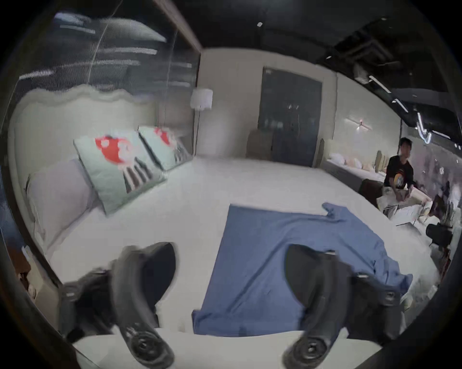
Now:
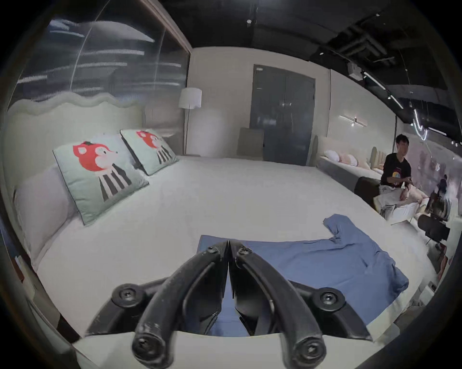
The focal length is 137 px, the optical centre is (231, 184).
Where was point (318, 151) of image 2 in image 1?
[323, 154]
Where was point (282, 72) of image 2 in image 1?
[289, 75]
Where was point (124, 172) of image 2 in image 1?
[146, 166]
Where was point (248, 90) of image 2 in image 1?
[257, 92]
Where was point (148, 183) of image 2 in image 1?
[166, 179]
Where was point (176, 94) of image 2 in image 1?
[187, 94]
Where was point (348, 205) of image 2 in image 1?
[351, 203]
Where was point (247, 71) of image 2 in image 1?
[256, 73]
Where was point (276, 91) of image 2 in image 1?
[283, 94]
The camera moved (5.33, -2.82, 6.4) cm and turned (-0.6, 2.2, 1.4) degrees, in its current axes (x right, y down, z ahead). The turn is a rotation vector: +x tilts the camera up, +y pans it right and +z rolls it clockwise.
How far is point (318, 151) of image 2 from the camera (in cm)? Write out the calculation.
In image 1: (323, 154)
Lens distortion: too large to triangulate
Depth ≈ 255.1 cm
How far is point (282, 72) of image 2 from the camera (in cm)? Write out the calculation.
In image 1: (289, 75)
Lens distortion: too large to triangulate
Depth ≈ 213.9 cm
